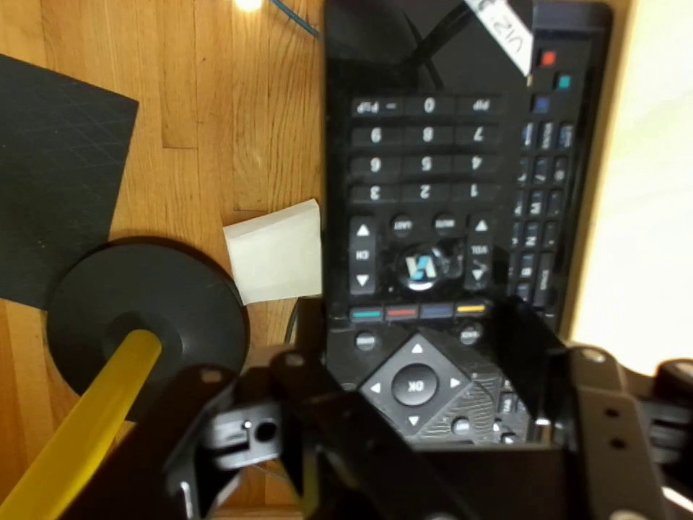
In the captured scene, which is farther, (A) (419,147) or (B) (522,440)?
(B) (522,440)

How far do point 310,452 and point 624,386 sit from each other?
6.9cm

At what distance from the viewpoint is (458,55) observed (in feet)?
0.455

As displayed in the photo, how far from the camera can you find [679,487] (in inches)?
4.67

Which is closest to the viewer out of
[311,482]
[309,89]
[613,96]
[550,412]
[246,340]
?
[311,482]

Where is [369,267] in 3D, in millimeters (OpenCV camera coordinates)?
(6, 2, 151)

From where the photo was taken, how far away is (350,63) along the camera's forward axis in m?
0.137

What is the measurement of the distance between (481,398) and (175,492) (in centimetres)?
10.5

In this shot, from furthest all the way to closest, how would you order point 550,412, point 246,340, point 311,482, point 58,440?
1. point 246,340
2. point 58,440
3. point 550,412
4. point 311,482

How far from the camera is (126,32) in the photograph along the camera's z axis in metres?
0.804

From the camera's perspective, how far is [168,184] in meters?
0.873

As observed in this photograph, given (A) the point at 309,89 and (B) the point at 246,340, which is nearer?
(A) the point at 309,89

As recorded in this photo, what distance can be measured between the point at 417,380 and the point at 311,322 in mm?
40

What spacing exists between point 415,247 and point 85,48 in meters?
0.846

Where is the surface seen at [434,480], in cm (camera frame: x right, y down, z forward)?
(1.3, 3.2, 7.7)

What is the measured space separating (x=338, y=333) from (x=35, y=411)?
104.9 centimetres

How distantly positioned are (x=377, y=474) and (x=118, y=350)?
838 mm

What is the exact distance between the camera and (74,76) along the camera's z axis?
815 mm

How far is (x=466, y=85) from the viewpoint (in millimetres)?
141

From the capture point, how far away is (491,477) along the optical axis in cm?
9.0

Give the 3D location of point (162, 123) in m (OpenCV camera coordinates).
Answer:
(-0.299, -0.222, 0.846)

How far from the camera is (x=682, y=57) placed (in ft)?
0.499

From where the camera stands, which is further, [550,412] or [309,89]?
[309,89]
